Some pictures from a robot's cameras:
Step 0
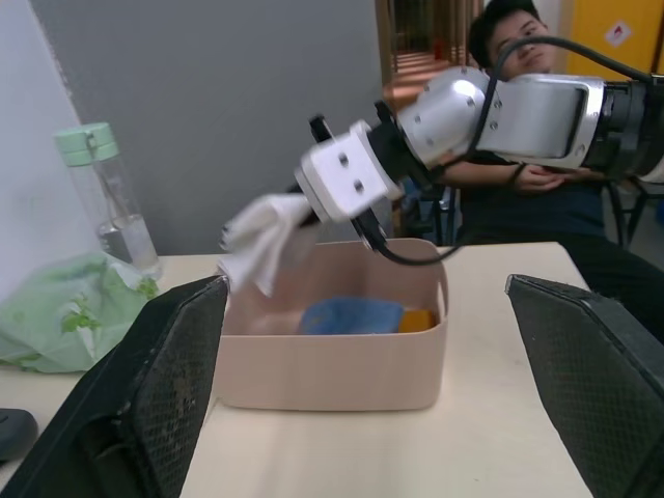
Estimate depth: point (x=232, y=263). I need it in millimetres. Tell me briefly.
Point (x=232, y=263) sits about 323 mm away.
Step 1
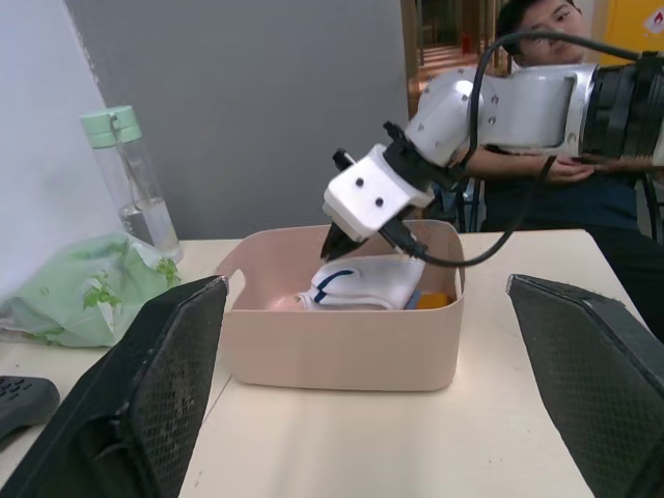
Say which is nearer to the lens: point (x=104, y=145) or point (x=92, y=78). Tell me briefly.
Should be point (x=104, y=145).
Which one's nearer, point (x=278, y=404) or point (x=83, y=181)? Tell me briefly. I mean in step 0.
The closer one is point (x=278, y=404).
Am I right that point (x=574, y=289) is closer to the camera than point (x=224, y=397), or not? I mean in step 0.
Yes
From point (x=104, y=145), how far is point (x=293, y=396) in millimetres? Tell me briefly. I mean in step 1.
That's roughly 428 mm.
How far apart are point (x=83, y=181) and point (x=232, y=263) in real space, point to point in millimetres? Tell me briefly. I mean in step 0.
roughly 382 mm
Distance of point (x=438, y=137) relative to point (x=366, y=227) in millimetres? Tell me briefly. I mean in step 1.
Roughly 86 mm in a straight line.
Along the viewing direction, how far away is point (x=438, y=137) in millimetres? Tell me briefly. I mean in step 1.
About 295 mm.
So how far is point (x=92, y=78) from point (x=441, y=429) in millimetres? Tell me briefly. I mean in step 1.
Around 781 mm.
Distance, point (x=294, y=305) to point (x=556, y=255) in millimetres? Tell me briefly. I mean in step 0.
Straight line: 357 mm.
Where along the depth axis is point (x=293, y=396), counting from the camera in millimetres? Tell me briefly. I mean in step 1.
I'd say 377 mm.
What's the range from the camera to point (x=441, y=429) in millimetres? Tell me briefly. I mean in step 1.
Close to 319 mm.
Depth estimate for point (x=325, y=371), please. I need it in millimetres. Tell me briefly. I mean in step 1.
Around 349 mm.
